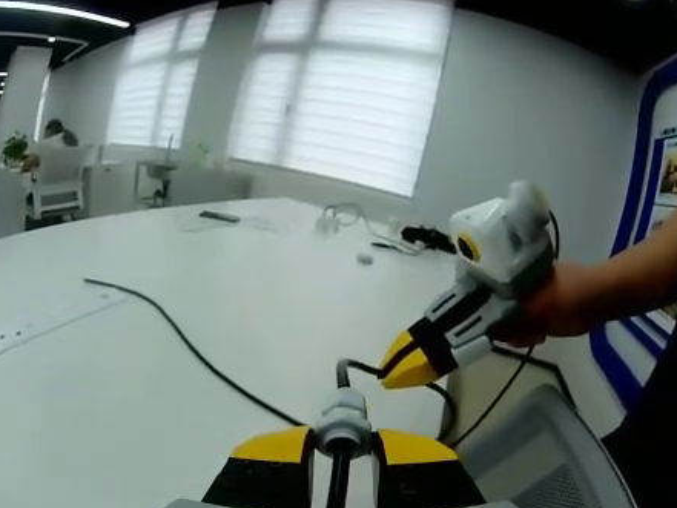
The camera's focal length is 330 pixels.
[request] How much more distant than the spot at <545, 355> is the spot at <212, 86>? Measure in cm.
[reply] Something like 69 cm.
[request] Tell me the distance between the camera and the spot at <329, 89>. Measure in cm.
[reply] I'd say 252 cm.
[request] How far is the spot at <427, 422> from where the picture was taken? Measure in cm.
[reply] The depth is 39 cm.
